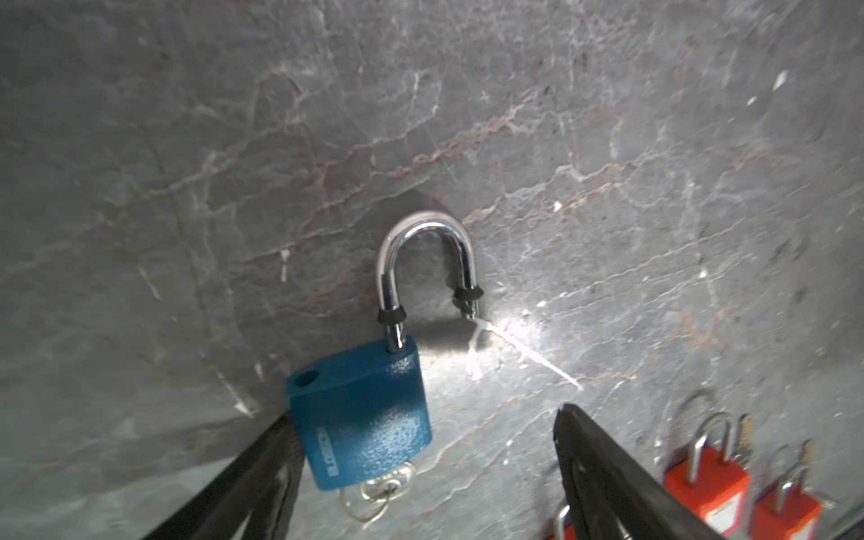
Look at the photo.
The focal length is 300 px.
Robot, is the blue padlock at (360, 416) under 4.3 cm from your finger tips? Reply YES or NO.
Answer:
YES.
